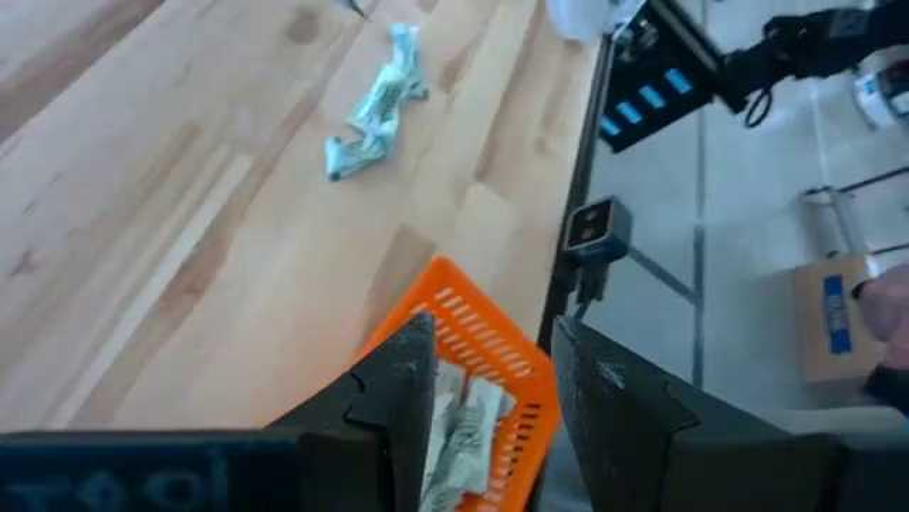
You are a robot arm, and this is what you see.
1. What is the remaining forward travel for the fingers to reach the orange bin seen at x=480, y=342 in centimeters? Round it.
14 cm
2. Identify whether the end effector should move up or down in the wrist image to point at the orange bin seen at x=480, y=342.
Down
